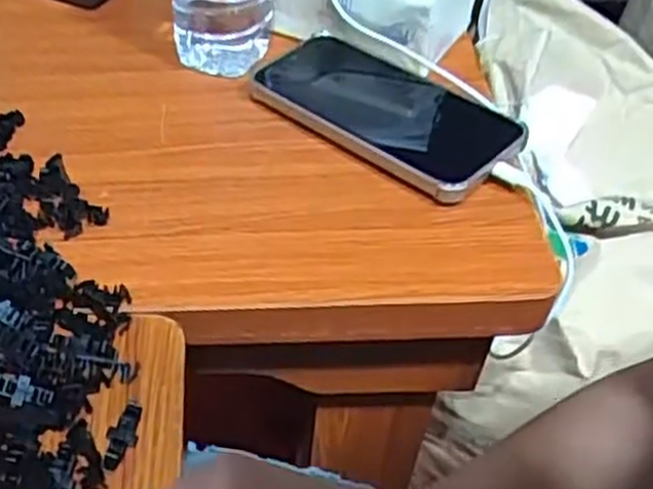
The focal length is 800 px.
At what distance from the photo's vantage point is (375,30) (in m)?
0.543

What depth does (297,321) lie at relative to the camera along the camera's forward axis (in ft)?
1.403

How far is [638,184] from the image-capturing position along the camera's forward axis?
2.304 feet

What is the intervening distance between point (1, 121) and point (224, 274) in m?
0.194

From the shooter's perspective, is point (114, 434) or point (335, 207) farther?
point (335, 207)

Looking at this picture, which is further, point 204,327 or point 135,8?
point 135,8

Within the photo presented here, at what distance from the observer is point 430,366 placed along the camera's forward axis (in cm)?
50.4

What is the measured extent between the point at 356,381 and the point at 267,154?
0.507 feet

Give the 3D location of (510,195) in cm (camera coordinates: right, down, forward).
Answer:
(10.3, -2.7, 48.5)

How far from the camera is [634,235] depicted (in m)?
0.661

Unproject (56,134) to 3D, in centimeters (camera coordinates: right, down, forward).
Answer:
(-17.4, -7.1, 50.0)

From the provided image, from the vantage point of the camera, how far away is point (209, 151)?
0.501 m

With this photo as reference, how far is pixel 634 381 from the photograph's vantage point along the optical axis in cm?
37.2

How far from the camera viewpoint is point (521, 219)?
1.564 ft

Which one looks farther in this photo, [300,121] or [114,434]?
[300,121]

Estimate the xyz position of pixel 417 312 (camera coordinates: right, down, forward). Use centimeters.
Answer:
(4.6, 3.7, 43.3)

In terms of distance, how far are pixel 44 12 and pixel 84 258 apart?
272mm

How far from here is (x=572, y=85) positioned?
723 mm

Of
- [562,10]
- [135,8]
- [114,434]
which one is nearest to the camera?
[114,434]

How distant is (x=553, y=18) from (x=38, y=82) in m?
0.442

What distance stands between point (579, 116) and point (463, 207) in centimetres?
28.0

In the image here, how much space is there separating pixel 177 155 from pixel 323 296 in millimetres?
144

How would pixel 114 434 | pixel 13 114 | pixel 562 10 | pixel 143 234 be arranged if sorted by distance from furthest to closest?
1. pixel 562 10
2. pixel 13 114
3. pixel 143 234
4. pixel 114 434
